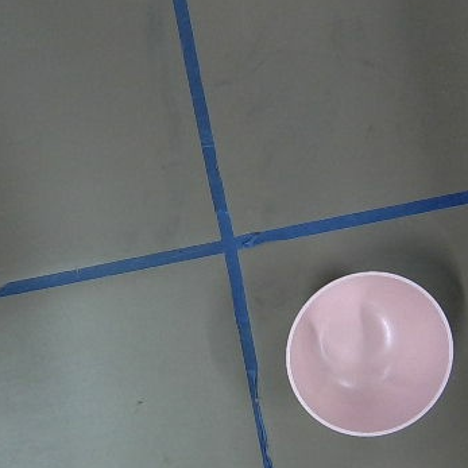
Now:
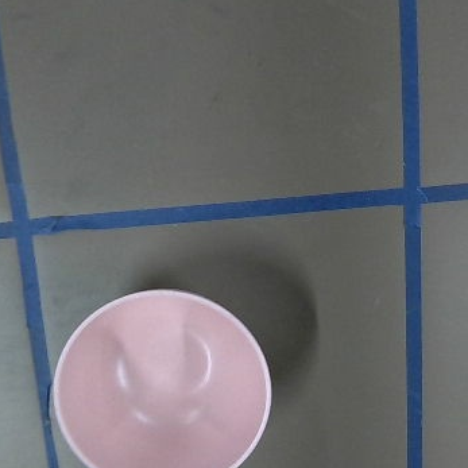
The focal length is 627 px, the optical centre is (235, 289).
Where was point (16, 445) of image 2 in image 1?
[231, 423]
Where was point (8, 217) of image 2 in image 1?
[218, 237]
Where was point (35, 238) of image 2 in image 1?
[240, 251]
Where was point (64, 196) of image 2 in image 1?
[260, 216]
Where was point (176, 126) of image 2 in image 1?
[342, 152]
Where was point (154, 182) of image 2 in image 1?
[329, 197]
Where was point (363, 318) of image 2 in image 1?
out of view
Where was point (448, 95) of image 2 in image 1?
out of view
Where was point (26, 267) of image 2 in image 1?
[233, 275]
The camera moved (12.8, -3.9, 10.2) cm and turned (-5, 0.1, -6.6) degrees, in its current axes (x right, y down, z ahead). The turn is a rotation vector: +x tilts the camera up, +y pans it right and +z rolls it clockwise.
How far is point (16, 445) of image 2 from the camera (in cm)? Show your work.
Same point in image 1: (231, 423)
Lens distortion: small
With the camera's turn undone = (231, 423) rotated by (5, -0.1, 6.6) degrees = (218, 365)
Shift in x = 218 - 16 = 202 px
Pixels from centre = 218 - 235 = -17 px
Depth = (focal length × move right - pixels from centre × move ahead) / shift = (627 × 12.8 - (-17) × 10.2) / 202 = (8025.6 - (-173.4)) / 202 = 8199 / 202 = 40.6 cm
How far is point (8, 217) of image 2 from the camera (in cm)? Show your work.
Same point in image 1: (218, 237)
Lens distortion: small
With the camera's turn undone = (218, 237) rotated by (5, -0.1, 6.6) degrees = (226, 180)
Shift in x = 226 - 8 = 218 px
Pixels from centre = 226 - 235 = -9 px
Depth = (focal length × move right - pixels from centre × move ahead) / shift = (627 × 12.8 - (-9) × 10.2) / 218 = (8025.6 - (-91.8)) / 218 = 8117.4 / 218 = 37.2 cm
